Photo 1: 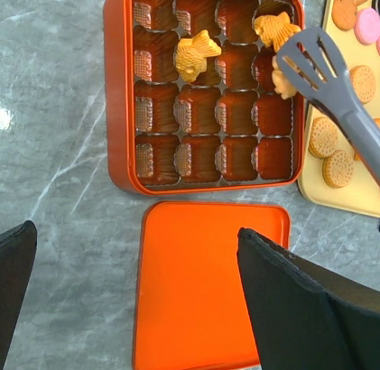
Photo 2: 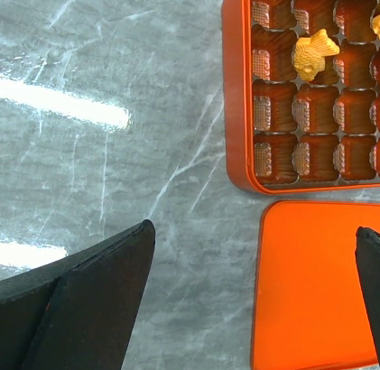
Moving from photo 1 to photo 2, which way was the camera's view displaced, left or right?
left
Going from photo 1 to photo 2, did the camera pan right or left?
left
